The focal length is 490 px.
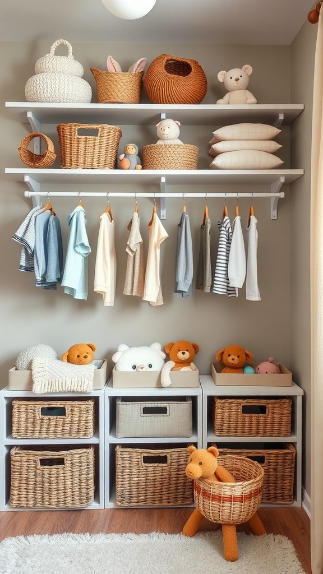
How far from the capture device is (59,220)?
2.75m

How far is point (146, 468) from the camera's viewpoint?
2512mm

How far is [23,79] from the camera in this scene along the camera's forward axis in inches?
112

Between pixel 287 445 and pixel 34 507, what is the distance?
4.48 ft

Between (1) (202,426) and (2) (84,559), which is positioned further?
(1) (202,426)

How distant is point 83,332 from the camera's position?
2.91 m

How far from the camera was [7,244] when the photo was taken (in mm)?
2875

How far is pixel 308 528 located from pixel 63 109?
2.43 meters

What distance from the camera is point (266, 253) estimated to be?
2.88m

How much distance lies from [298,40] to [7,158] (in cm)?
177

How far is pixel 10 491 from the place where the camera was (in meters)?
2.59

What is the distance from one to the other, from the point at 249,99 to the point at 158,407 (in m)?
1.72

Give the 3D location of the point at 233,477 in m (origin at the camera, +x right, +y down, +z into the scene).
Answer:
(0.36, 0.94, 2.41)

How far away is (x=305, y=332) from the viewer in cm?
258

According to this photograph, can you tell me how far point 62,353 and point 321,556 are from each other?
1.71 metres

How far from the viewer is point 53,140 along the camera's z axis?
2.89 meters

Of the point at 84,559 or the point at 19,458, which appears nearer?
the point at 84,559

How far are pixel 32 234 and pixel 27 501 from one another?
4.55ft

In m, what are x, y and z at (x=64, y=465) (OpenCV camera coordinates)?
(-0.50, 0.91, 2.50)

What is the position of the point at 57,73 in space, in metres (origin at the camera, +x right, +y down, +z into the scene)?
(-0.54, -1.10, 2.53)

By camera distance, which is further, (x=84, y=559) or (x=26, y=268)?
(x=26, y=268)
